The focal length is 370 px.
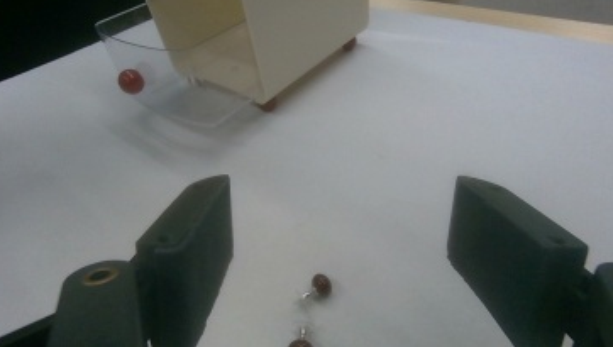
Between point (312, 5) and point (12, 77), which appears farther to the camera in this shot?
point (12, 77)

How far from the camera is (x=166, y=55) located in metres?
0.23

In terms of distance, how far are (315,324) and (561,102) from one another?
9.62 inches

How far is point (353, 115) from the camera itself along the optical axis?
11.42 inches

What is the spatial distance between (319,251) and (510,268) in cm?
13.3

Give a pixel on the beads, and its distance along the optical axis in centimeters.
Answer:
(319, 283), 17.8 centimeters

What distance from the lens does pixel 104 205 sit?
0.816ft

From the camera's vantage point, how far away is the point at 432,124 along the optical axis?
27.0cm

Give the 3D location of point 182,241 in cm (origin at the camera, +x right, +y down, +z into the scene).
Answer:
(-2.3, 1.3, 7.0)

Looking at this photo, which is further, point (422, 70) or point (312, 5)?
point (422, 70)

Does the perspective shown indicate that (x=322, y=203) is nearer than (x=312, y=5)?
Yes

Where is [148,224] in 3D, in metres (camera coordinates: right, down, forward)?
(-0.099, 0.032, 0.231)

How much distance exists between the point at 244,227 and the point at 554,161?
0.20m

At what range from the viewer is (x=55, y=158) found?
11.68 inches

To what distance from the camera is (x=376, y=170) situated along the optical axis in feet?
0.80

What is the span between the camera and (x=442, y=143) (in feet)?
0.83

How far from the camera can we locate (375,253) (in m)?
0.20

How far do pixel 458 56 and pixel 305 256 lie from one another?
249mm
